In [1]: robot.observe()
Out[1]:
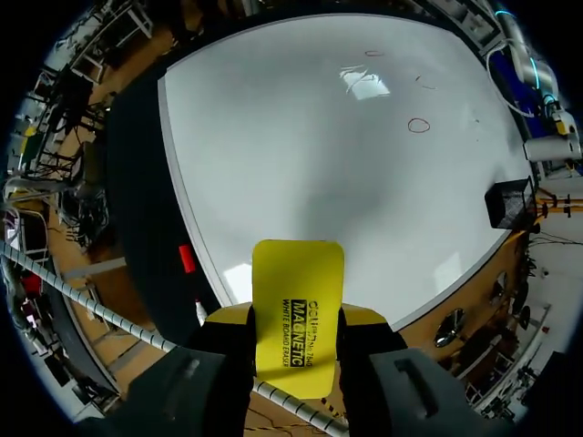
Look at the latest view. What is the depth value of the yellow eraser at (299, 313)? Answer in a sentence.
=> The yellow eraser at (299, 313) sits about 9.2 centimetres away.
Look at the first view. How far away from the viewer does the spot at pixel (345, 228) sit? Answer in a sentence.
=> It's roughly 22.6 centimetres from the lens.
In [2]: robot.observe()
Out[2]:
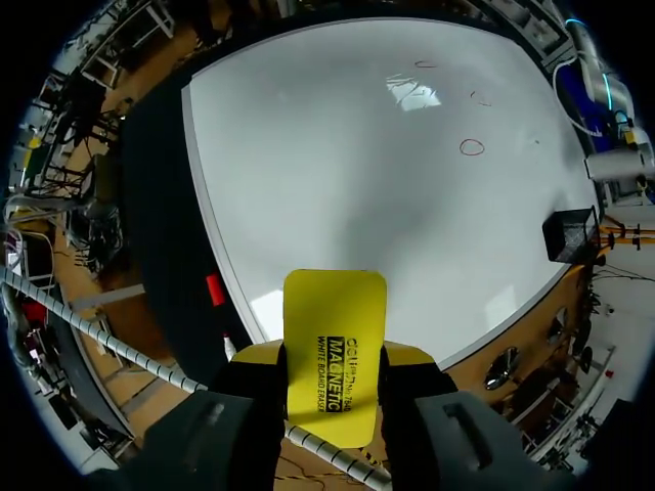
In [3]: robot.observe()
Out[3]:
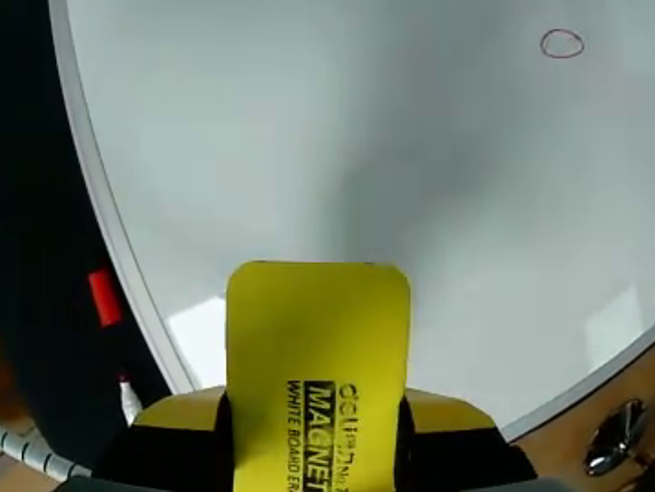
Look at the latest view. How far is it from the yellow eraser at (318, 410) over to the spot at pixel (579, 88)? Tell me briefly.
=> Roughly 28.7 centimetres.
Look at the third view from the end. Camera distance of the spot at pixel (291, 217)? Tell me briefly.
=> About 22.6 centimetres.
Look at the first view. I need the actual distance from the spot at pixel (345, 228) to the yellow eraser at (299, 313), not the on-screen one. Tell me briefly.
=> Looks like 15.1 centimetres.
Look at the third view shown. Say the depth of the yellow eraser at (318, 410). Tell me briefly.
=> 9.4 centimetres or so.
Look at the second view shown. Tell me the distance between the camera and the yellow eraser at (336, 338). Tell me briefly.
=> About 9.2 centimetres from the camera.
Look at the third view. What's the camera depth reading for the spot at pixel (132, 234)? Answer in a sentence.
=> I'd say 23.1 centimetres.
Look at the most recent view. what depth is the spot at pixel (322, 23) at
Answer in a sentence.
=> The depth is 22.2 centimetres.
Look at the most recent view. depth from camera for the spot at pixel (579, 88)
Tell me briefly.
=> Depth: 23.0 centimetres.
